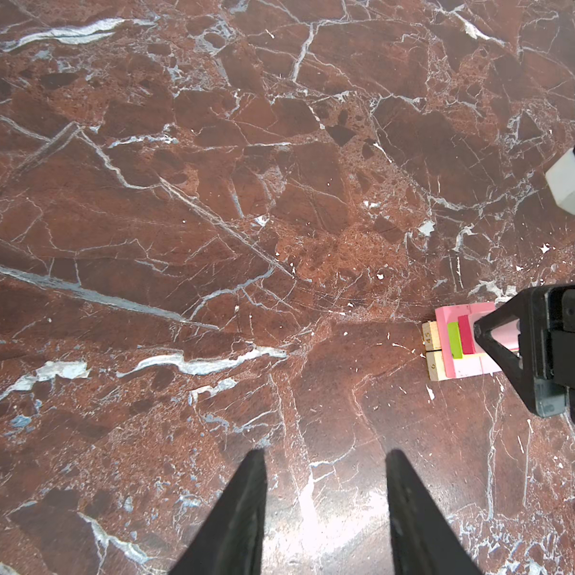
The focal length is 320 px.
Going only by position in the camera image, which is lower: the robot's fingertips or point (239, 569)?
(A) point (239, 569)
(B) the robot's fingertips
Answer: A
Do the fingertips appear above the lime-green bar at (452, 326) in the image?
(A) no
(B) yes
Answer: A
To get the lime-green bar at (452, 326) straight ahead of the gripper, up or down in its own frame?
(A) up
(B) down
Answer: B
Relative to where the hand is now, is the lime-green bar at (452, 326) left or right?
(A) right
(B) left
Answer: A
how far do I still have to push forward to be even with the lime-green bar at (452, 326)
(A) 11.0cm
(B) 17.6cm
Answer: B
